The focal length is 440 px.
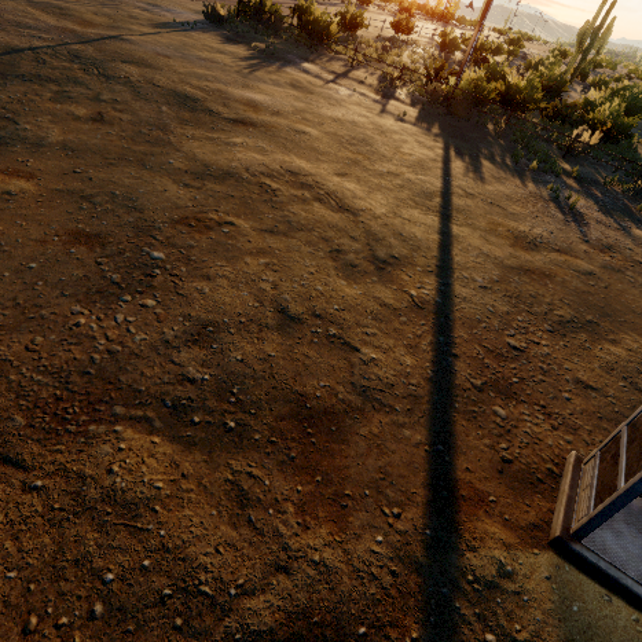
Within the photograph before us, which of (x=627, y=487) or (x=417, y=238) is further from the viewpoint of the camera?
(x=417, y=238)

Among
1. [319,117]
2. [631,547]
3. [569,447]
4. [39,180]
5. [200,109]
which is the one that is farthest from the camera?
[319,117]

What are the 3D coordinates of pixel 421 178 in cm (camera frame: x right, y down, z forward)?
(238, -343, 1044)

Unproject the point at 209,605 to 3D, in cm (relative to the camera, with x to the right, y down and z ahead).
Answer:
(-73, 184, 291)

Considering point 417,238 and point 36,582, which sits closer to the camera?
point 36,582

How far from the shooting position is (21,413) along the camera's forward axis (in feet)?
11.6

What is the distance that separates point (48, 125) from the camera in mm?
7559

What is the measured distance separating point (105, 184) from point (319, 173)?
419 centimetres

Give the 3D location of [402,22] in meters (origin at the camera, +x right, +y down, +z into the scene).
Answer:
(6.71, -24.85, 35.80)

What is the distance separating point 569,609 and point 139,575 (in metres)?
3.22

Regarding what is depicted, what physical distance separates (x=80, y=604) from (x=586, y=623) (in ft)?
11.9

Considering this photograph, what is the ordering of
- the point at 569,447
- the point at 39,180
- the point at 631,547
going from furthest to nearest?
1. the point at 39,180
2. the point at 569,447
3. the point at 631,547

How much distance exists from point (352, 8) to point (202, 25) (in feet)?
49.7

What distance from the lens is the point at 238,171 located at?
8054 mm

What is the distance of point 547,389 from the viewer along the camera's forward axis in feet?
18.4

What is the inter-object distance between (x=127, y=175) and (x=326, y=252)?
3506 millimetres

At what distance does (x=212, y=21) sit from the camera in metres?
19.1

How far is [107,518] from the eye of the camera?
3.11 metres

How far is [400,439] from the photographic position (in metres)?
4.41

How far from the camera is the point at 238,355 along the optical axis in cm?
463

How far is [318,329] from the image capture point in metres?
5.34

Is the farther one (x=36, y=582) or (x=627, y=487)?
(x=627, y=487)

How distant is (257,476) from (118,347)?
1902mm
